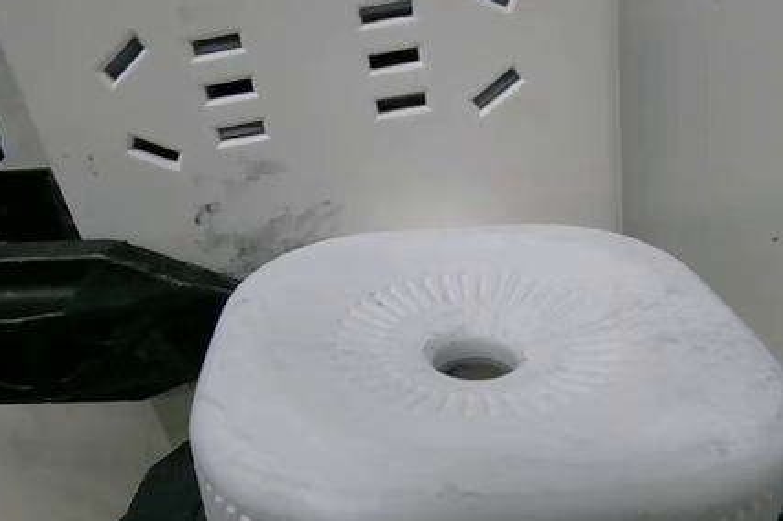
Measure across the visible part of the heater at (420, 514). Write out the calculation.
Real size ≈ 5.1 cm
Edge pixels: (206, 514), (778, 514)
Size in pixels = 778 − 206 = 572 px
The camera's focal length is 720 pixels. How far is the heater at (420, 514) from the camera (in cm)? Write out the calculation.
Distance from the camera = focal length × real size ÷ size in pixels = 720 × 5.1 ÷ 572 = 6.4 cm
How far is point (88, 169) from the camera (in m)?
0.113
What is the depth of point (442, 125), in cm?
10.2
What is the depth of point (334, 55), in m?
0.098
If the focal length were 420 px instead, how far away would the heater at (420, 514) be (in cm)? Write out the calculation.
Distance from the camera = focal length × real size ÷ size in pixels = 420 × 5.1 ÷ 572 = 3.7 cm
